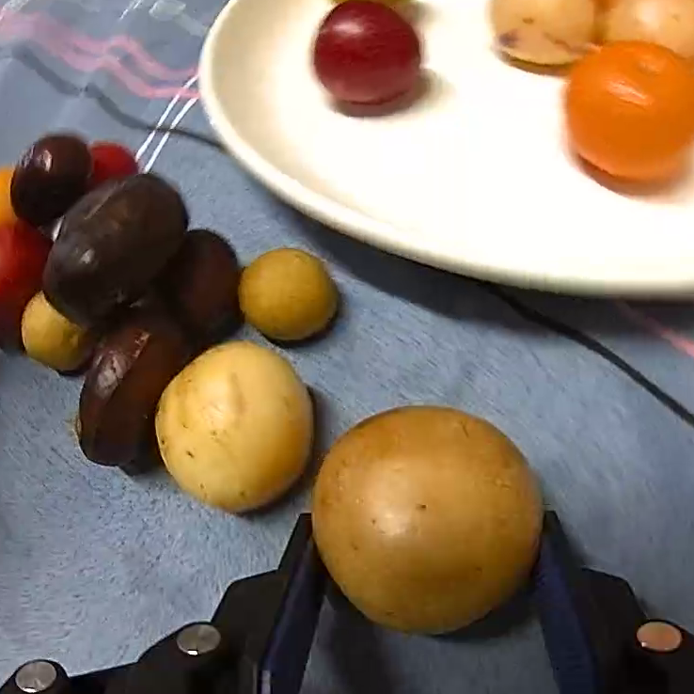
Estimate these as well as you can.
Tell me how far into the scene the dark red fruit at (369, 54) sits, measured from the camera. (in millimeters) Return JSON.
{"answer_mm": 165}
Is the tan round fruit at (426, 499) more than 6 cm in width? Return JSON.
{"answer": false}
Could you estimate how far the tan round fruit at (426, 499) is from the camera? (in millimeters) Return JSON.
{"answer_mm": 98}
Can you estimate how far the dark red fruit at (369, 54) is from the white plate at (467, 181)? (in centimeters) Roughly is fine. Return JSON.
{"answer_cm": 5}
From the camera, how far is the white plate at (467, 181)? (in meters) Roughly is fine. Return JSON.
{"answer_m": 0.17}
